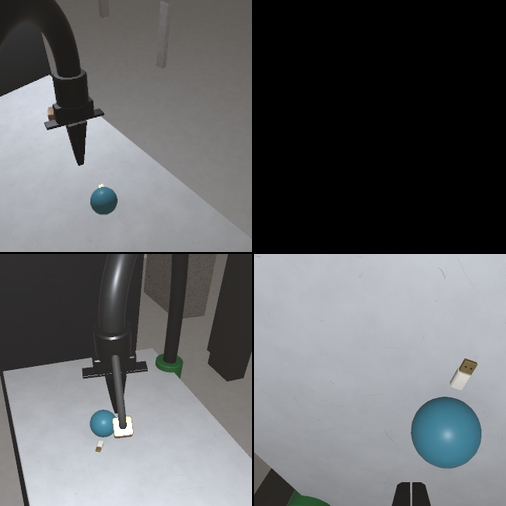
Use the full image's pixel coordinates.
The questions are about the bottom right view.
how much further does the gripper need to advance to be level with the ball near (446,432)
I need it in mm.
about 69mm
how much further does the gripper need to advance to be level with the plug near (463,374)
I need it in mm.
about 107mm
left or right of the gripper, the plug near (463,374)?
right
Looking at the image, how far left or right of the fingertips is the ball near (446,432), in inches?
1.1in to the right
